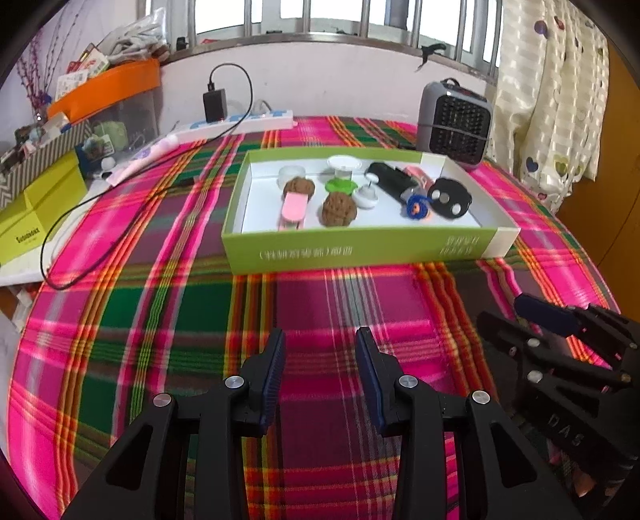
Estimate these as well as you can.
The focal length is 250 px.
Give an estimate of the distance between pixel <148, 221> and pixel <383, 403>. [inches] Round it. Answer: 10 in.
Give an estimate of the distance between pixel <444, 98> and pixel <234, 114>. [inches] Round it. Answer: 19 in.
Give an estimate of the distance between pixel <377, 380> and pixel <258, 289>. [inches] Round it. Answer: 4 in.
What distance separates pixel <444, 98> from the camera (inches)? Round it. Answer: 9 in.
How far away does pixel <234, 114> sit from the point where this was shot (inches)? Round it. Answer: 19 in.
